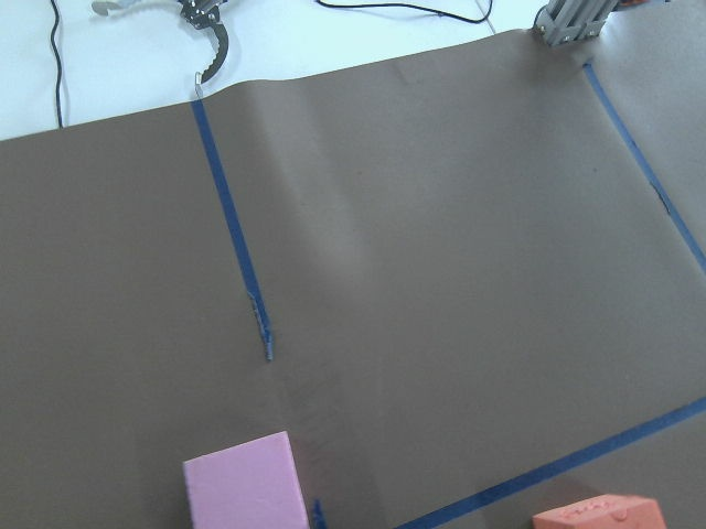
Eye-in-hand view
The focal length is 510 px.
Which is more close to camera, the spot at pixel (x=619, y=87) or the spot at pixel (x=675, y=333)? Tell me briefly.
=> That would be the spot at pixel (x=675, y=333).
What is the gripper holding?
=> No gripper can be clearly seen holding or touching anything in this view.
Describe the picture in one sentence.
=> A grey-brown surface marked with strips of blue tape has a pink block and a reddish-orange object near its bottom edge, with black cables and some hardware on a white area beyond.
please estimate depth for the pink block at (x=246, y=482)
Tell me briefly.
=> 0.321m, roughly.
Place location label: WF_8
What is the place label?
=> WF_8
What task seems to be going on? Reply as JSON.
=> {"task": "unclear, possibly moving blocks on a taped surface"}
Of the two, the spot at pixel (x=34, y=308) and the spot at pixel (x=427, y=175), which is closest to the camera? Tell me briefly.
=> The spot at pixel (x=34, y=308) is nearer the lens.
